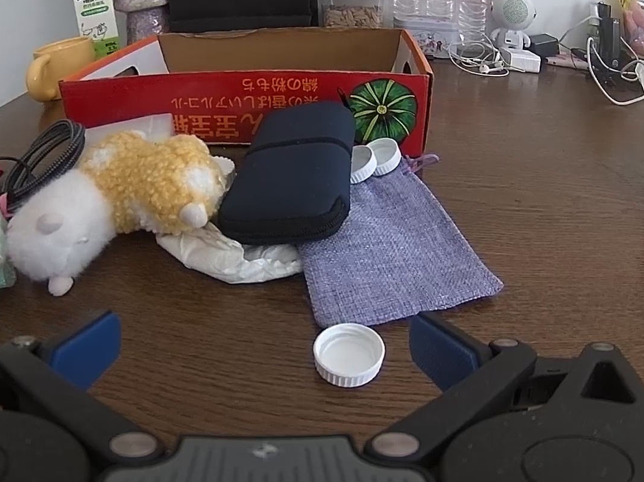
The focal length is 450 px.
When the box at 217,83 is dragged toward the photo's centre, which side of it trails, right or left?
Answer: Left.
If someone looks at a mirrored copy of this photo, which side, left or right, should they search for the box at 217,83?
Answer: Right.
